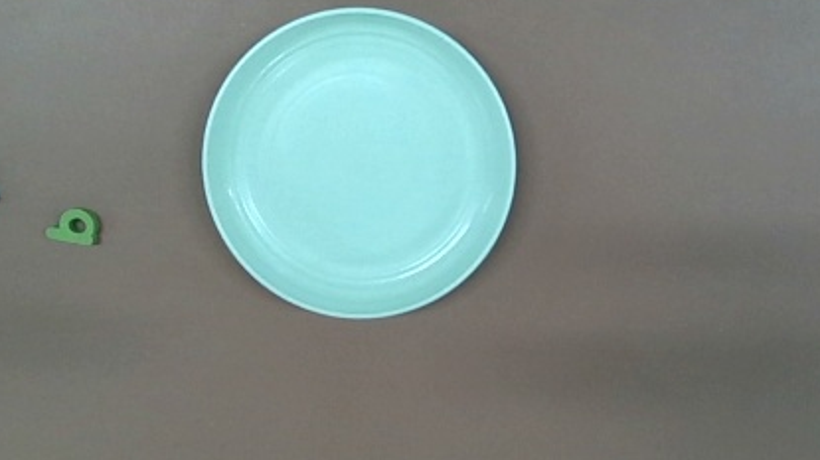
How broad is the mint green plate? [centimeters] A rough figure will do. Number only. 20
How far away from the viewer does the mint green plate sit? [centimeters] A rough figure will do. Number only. 51
